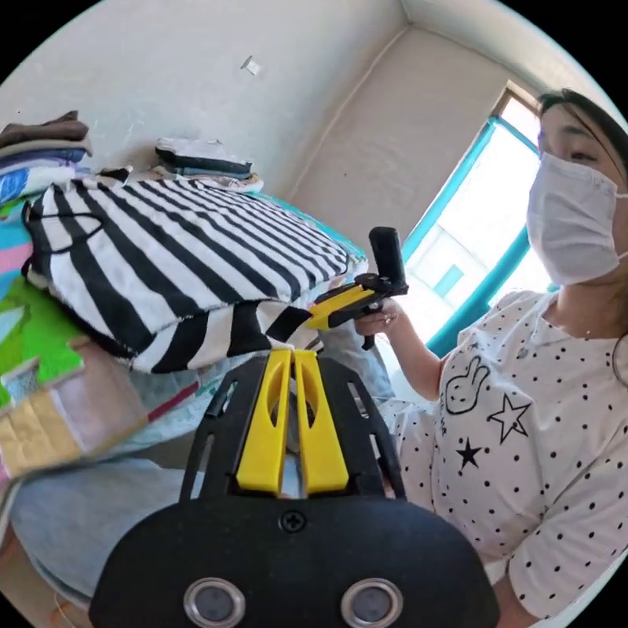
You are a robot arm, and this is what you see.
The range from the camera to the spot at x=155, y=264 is 10.1in.
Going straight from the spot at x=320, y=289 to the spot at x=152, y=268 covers 14.2in.
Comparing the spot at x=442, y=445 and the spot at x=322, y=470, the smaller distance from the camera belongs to the spot at x=322, y=470.
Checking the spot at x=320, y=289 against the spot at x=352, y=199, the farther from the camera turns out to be the spot at x=352, y=199.
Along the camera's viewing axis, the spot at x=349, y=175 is 72.3in out.
